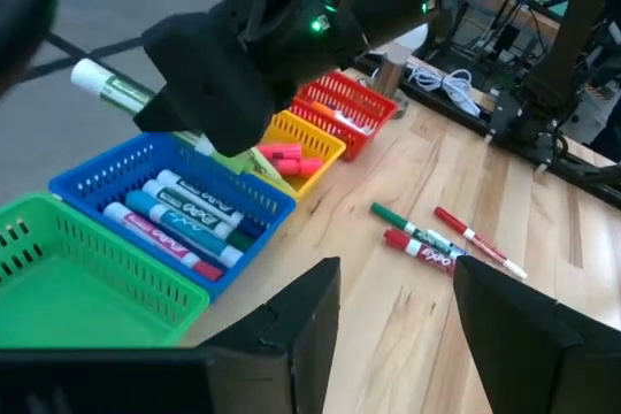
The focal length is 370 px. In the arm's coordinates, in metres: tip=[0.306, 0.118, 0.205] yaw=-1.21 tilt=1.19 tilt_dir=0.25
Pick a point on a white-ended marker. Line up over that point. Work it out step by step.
White-ended marker: pixel (106, 85)
Spot straight below the gripper: below the picture
Offset right in the picture ≈ -0.166 m
Offset up in the picture ≈ 0.156 m
Picture right, in the arm's axes = (cos(yaw), sin(yaw)) = (cos(-1.21), sin(-1.21)) = (0.353, -0.936)
Picture up, in the arm's axes = (-sin(yaw), cos(yaw)) = (0.936, 0.353)
Move = offset right * picture right + offset up * picture up = -0.166 * (0.353, -0.936) + 0.156 * (0.936, 0.353) = (0.087, 0.210) m
Goal = tip + move = (0.306, 0.118) + (0.087, 0.210) = (0.393, 0.328) m
Length of the move = sqrt(0.087^2 + 0.210^2) = 0.227 m
Already lined up (within 0.02 m)? 0.227 >= 0.02, so no
